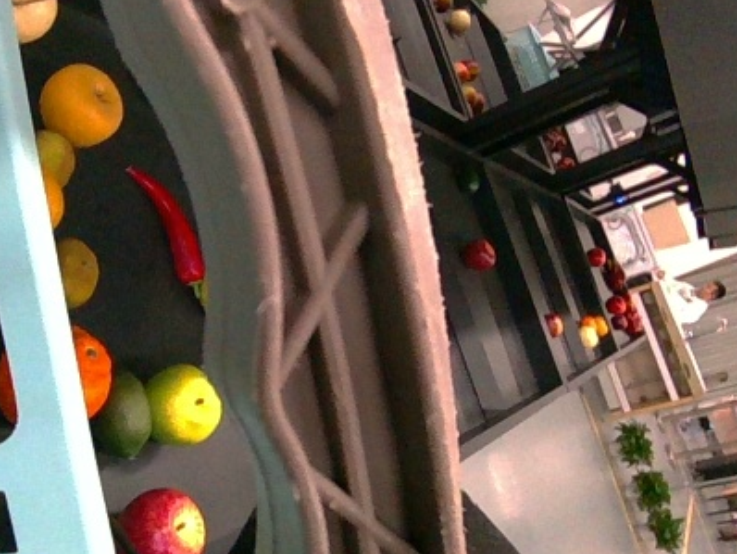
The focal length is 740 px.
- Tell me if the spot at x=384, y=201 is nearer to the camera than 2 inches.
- no
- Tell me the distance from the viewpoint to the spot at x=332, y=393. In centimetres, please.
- 6.5 centimetres
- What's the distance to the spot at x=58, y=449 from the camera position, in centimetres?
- 22.4 centimetres
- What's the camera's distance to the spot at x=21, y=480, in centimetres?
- 22.1 centimetres
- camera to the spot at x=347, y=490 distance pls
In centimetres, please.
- 6.4 centimetres
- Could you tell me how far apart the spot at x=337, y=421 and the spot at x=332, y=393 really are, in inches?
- 0.1 inches
